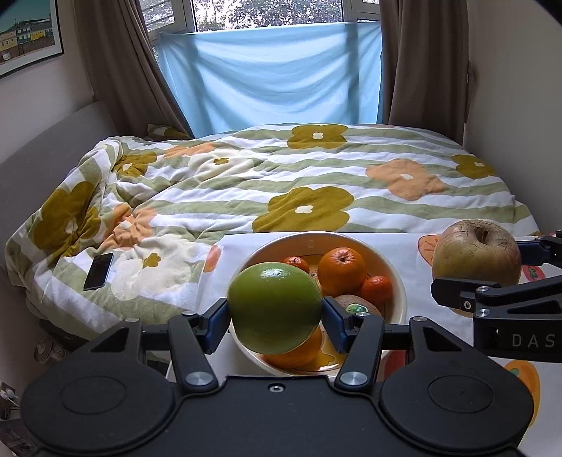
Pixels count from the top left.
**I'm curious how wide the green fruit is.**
0.048 metres

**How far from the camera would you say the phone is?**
0.634 metres

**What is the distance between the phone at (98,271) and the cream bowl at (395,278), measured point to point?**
0.746 metres

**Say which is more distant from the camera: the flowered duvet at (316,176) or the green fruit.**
the flowered duvet

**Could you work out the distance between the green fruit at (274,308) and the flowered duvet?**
0.790 metres

